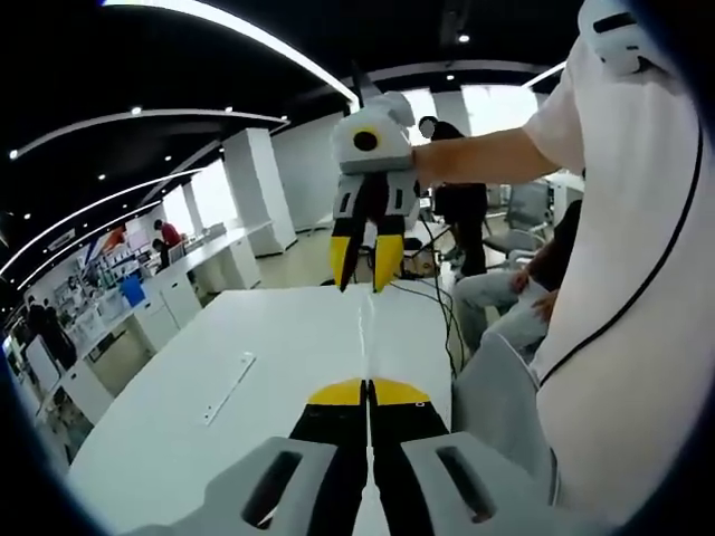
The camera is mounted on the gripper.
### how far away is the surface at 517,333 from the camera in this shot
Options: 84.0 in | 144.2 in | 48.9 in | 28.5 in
28.5 in

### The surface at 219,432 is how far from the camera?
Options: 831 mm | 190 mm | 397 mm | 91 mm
397 mm

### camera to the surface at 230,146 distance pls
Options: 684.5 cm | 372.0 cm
372.0 cm

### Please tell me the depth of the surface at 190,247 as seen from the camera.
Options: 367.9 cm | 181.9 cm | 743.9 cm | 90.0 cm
367.9 cm

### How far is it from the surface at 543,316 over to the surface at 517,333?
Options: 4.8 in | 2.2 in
4.8 in

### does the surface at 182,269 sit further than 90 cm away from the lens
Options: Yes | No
Yes

